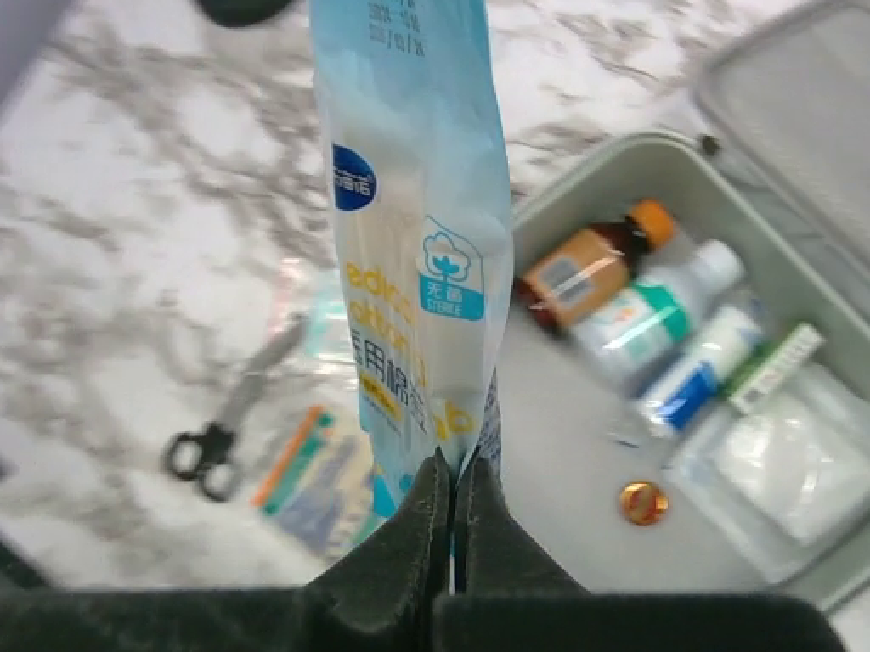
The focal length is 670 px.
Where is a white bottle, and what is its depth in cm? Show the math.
Position in the image: (631, 333)
Edges: (597, 363), (731, 250)
Apparent size = √((731 − 597)² + (363 − 250)²) = 175 px
Real size ≈ 9.9 cm
Depth = focal length × real size / apparent size = 670 × 9.9 / 175 = 37.9 cm
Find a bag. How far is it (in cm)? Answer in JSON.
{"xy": [401, 50], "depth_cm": 11.8}
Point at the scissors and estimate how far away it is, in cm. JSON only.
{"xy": [197, 457], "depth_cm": 46.7}
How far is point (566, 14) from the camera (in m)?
0.473
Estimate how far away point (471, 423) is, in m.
0.141
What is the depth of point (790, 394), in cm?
37.5
